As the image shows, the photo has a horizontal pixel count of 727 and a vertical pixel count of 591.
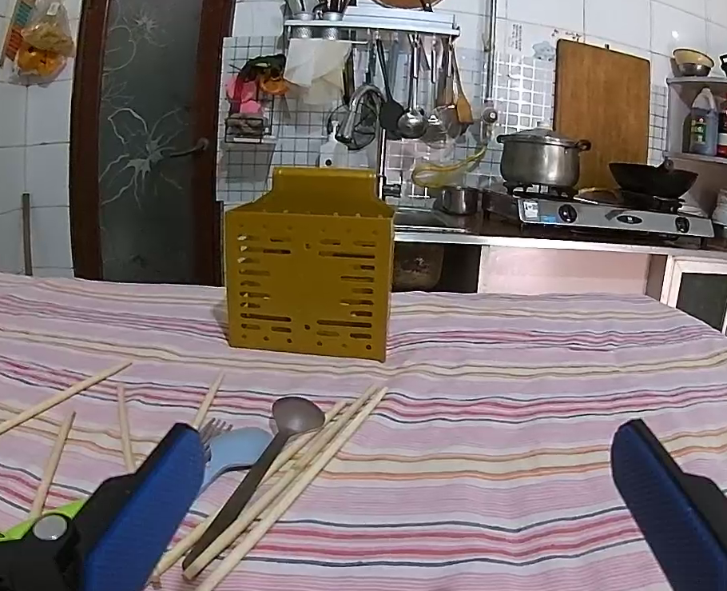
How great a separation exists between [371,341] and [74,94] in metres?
1.796

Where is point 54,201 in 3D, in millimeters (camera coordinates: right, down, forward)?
(-1250, -362, 1673)

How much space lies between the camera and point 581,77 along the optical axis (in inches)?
62.95

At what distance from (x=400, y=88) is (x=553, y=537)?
61.15 inches

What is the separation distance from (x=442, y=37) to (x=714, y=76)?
1.171 metres

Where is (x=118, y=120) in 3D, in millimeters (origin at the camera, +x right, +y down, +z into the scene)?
(-941, -647, 1619)

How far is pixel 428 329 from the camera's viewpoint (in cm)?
50.2

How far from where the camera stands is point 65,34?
1435 millimetres

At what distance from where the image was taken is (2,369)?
34.9 cm

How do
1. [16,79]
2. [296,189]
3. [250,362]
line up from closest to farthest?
[250,362] < [296,189] < [16,79]

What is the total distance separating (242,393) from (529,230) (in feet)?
3.473

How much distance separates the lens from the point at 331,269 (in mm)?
430

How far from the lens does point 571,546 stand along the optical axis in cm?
20.9

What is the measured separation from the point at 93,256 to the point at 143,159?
44.0 cm

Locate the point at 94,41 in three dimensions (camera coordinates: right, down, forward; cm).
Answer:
(-106.6, -95.8, 151.7)

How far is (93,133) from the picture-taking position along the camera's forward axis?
1.621 meters

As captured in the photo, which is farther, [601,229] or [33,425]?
[601,229]

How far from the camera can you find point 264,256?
0.434 meters

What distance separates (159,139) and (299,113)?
21.30 inches

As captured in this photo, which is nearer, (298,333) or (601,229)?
(298,333)

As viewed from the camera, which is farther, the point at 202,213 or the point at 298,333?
the point at 202,213

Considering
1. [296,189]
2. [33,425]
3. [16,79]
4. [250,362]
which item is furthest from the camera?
[16,79]

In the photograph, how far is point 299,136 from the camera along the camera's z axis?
1.642 metres
